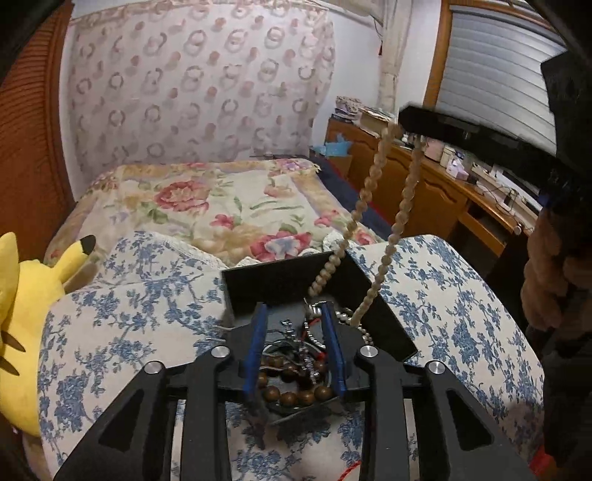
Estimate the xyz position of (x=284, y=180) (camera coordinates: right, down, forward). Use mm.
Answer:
(-61, -372, 1141)

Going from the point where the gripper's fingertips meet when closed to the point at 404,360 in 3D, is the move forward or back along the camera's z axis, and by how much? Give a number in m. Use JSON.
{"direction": "forward", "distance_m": 0.024}

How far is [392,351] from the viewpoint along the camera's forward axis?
178mm

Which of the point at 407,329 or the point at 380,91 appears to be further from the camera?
the point at 380,91

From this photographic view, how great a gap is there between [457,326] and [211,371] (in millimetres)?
318

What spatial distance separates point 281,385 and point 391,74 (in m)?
2.332

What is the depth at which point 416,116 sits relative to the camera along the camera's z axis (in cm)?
9.1

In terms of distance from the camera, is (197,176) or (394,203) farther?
(394,203)

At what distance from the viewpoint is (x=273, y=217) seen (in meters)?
0.871

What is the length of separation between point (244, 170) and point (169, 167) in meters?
0.442

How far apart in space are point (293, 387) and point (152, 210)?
2.899ft

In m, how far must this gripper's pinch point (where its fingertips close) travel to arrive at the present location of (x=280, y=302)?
0.107

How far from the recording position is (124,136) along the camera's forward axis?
128.2cm

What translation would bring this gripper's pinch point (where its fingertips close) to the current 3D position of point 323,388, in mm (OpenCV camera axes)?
(21, 68, 18)

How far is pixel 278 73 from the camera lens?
1.485 metres

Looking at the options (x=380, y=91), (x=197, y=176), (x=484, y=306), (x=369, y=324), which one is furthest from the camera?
(x=380, y=91)

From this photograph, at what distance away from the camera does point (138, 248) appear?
1.661 ft

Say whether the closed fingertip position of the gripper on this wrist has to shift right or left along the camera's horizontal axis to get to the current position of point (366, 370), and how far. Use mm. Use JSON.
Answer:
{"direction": "right", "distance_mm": 24}

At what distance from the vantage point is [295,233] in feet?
2.627

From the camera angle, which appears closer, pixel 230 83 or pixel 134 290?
pixel 134 290

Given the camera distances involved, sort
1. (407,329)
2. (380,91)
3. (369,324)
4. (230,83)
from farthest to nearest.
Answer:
(380,91) > (230,83) > (407,329) > (369,324)

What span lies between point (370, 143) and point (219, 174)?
47.16 inches

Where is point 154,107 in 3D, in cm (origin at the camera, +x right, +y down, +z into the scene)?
(-111.4, -113.6, 126.4)

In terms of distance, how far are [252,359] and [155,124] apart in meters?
2.007

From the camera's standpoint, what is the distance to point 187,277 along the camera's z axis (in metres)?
0.240

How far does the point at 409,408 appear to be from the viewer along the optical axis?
0.155m

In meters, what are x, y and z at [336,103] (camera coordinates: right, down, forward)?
(0.397, -1.471, 1.889)
